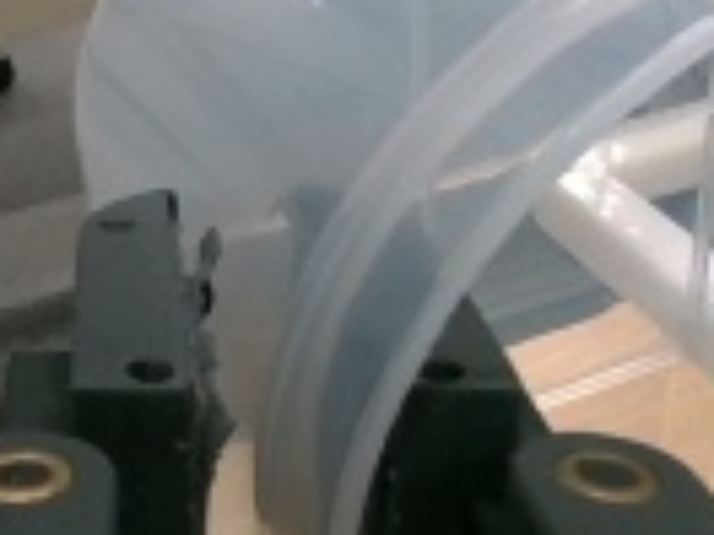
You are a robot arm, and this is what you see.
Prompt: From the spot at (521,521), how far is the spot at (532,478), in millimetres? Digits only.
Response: 3

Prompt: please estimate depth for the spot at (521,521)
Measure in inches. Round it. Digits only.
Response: 3

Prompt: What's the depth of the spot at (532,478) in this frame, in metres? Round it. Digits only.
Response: 0.08

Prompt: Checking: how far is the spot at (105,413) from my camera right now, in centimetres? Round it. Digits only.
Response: 8

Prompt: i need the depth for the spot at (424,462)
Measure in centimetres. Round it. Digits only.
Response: 8

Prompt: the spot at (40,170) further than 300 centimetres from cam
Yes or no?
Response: no

